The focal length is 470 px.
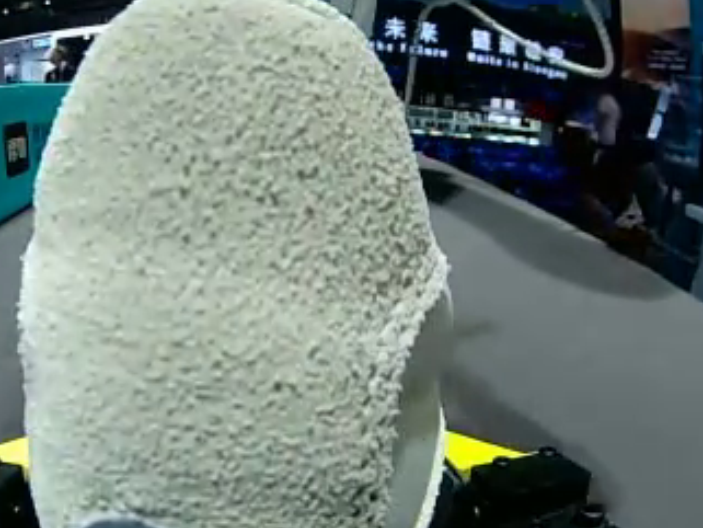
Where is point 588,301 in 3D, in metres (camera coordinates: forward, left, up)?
(0.293, -0.167, -0.025)

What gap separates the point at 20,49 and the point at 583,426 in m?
5.120

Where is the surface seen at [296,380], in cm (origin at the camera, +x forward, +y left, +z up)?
(5.2, 0.6, -1.3)

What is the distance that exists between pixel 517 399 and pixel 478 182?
0.543 meters

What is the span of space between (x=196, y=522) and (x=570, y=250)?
422 millimetres

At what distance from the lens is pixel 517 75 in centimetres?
250.9

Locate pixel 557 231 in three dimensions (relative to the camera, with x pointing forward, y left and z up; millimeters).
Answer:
(461, -222, 34)

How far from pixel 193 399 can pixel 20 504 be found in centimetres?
4.7

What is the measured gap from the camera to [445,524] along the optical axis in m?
0.081

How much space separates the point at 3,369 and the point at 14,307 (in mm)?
71

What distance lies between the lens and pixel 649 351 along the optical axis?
23.0 cm

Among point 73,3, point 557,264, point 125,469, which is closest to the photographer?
point 125,469

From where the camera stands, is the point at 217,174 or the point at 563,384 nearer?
the point at 217,174

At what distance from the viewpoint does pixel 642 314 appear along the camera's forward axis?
27.8cm

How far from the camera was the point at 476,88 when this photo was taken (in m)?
2.480

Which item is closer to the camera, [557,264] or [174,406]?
[174,406]

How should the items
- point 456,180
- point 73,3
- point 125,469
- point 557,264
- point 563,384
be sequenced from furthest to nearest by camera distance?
point 73,3 > point 456,180 > point 557,264 > point 563,384 > point 125,469

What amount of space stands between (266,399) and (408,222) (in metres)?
0.029

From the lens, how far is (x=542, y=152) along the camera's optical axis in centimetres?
267.8

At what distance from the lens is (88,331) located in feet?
0.162

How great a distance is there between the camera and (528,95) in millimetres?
2574

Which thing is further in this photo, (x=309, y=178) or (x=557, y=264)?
(x=557, y=264)

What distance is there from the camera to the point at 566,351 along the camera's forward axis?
0.748ft
